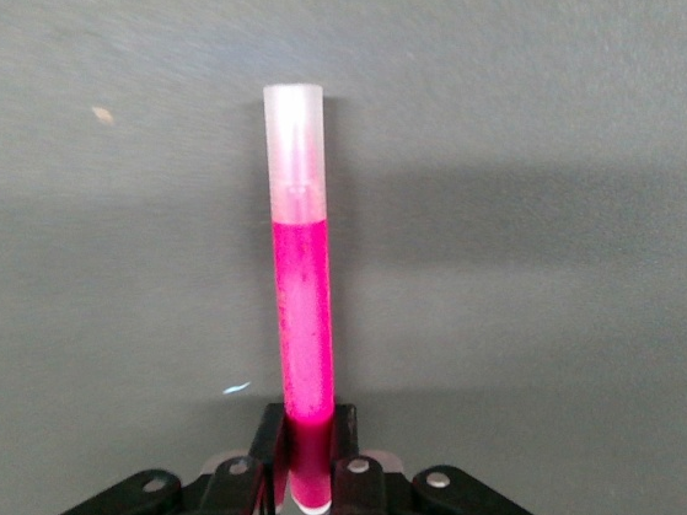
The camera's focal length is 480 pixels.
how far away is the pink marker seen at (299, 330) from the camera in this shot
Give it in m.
Roughly 0.131 meters from the viewpoint.

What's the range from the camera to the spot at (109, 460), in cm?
16.7 centimeters, roughly.

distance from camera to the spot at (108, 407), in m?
The depth is 0.161 meters.

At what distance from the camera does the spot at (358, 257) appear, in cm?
The camera is 14.6 centimeters from the spot at (358, 257).

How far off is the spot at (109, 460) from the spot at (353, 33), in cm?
Just about 16.3 centimeters.

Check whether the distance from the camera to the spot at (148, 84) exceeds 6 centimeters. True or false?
true

